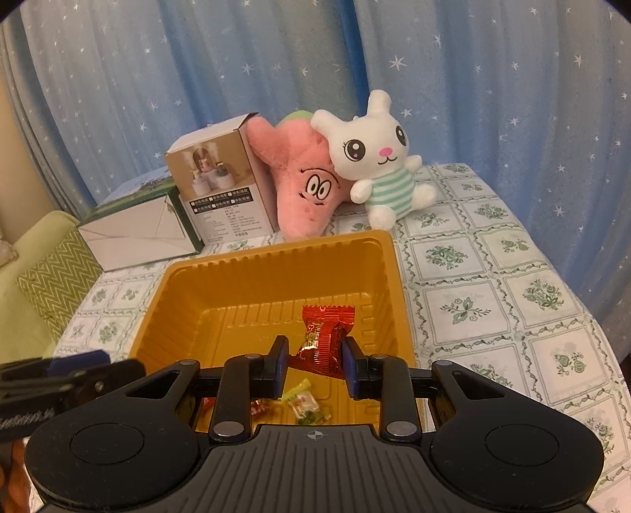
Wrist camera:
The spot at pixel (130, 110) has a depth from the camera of 67 cm.
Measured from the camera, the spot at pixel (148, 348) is 27 cm away.
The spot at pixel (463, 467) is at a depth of 4 cm.
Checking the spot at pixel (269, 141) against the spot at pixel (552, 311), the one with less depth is the spot at pixel (552, 311).
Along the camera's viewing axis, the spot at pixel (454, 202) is 42 cm out.
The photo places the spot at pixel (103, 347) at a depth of 36 cm.
